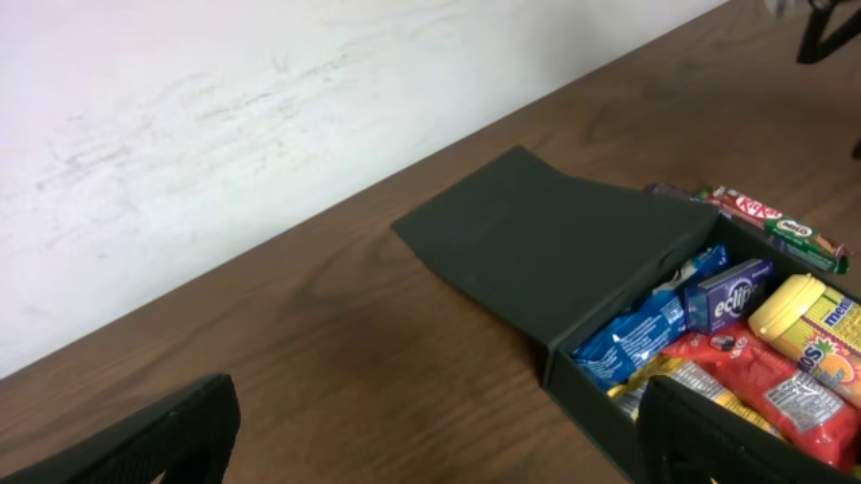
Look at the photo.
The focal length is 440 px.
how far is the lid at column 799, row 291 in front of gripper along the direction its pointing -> ~19.5 cm
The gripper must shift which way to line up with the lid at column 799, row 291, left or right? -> Right
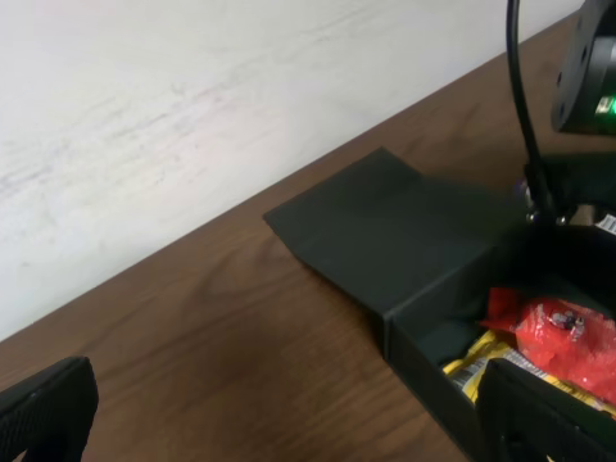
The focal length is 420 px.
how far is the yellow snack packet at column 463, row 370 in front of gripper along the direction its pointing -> ~19.6 cm
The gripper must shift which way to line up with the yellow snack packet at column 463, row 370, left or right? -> Right
